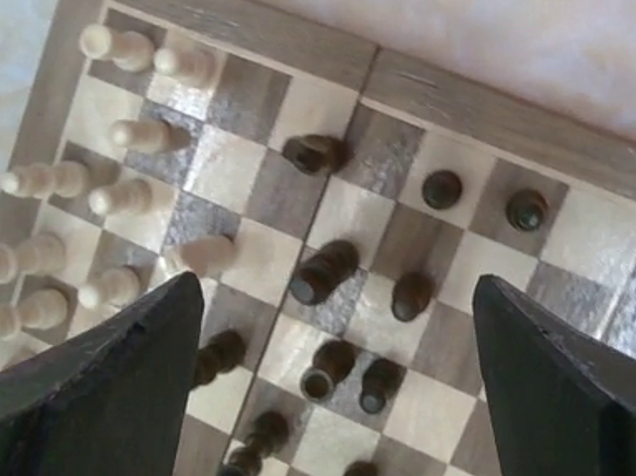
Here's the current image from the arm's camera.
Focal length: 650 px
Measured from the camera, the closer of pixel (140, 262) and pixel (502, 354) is pixel (502, 354).
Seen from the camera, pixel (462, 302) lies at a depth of 10.1in.
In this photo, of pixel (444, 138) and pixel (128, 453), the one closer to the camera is pixel (128, 453).
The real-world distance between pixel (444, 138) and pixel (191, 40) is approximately 4.5in.
